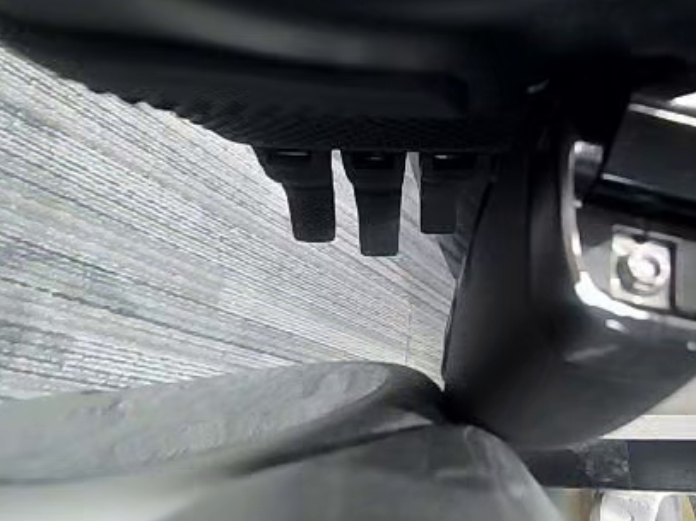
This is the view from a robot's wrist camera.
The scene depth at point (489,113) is 6.4 cm.
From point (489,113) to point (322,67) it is 2.2 cm.
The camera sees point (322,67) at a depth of 6.2 cm.
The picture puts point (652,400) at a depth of 6.3 cm.
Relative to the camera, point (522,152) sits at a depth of 6.5 cm.
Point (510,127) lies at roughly 6.6 cm from the camera.
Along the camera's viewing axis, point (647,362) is 5.5 cm out.
